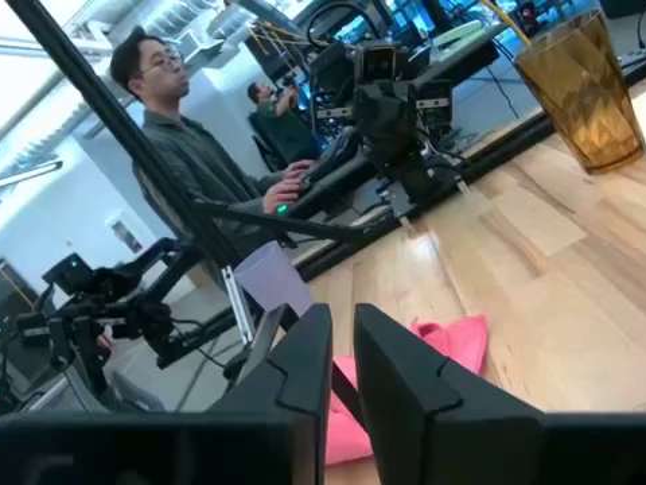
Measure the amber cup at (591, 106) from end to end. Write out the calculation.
Actual size ≈ 16.3 cm
Edges: (553, 30), (621, 165)
Apparent size = √((621 − 553)² + (165 − 30)²) = 151 px
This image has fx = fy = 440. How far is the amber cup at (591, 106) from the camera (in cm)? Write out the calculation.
Depth = focal length × actual size / apparent size = 440 × 16.3 / 151 = 47.5 cm
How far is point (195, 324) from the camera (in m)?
0.947
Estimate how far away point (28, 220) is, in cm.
446.0
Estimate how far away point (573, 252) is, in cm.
40.4
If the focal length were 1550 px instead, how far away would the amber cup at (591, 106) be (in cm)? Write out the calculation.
Depth = focal length × actual size / apparent size = 1550 × 16.3 / 151 = 167.3 cm
